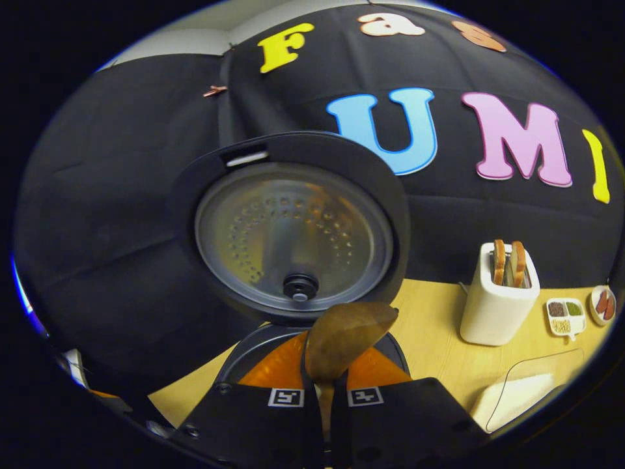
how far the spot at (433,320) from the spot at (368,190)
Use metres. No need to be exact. 0.43 m
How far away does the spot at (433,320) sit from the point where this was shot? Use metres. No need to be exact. 0.39 m
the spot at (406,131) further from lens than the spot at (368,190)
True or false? true
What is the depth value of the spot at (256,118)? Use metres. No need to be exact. 0.59 m
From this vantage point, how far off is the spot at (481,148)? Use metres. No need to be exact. 0.37 m
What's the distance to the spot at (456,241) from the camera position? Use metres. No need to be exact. 0.51 m
